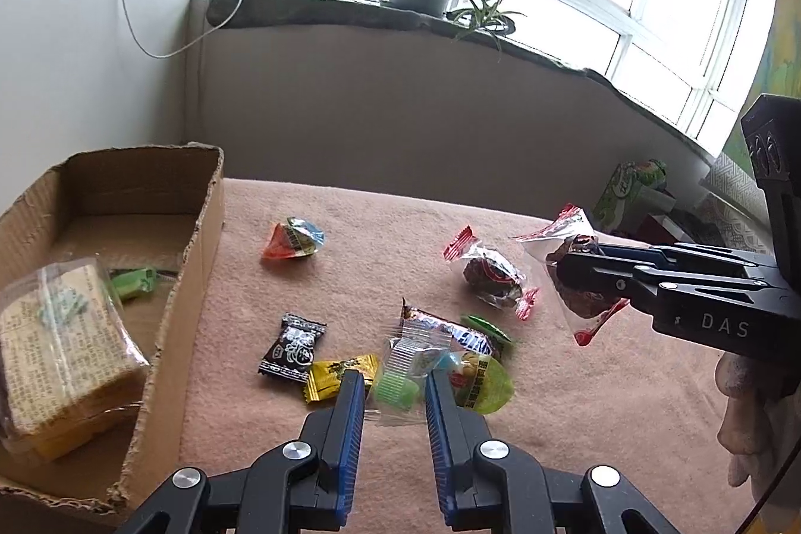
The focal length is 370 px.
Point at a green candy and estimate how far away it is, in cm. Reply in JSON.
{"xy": [396, 388], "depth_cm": 12.2}
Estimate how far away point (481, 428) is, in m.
0.091
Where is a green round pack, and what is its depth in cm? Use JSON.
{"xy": [483, 376], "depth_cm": 20.5}
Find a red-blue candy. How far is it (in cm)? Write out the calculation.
Position in the image: (292, 239)
Opposite edges: (269, 239), (324, 237)
Apparent span = √((324 − 269)² + (239 − 237)²) = 55 px
Physical span ≈ 4.2 cm
Depth = focal length × physical span / apparent span = 370 × 4.2 / 55 = 28.3 cm
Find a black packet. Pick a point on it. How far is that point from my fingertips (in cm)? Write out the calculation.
Where the fingertips would meet: pixel (394, 382), depth ≈ 13.1 cm
Black packet: pixel (292, 349), depth ≈ 20.2 cm
Ahead = object depth − fingertip depth = 20.2 − 13.1 = 7.1 cm
Right of the fingertips ≈ -5.8 cm
Down from the fingertips ≈ 0.1 cm
Straight-line distance = √(ahead² + right² + down²) = √(7.1² + (-5.8)² + 0.1²) = 9.2 cm
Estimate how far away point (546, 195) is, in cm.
91.4
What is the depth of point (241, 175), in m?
0.753
